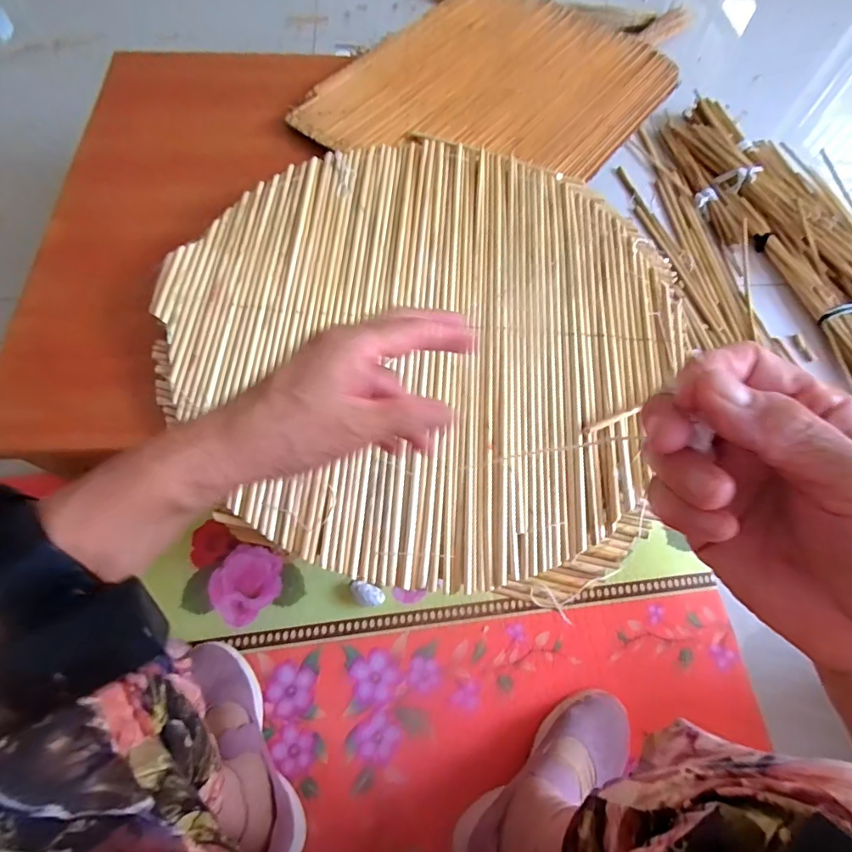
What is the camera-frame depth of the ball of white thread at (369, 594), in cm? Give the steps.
Edges: (349, 587), (385, 599)
True span parallel to the image plane ≈ 5.3 cm
Span in the image = sqrt((385 - 349)^2 + (599 - 587)^2) = 38 px
Focal length ≈ 480 px
Distance = focal length * true span / span in the image = 480 * 5.3 / 38 = 66.9 cm
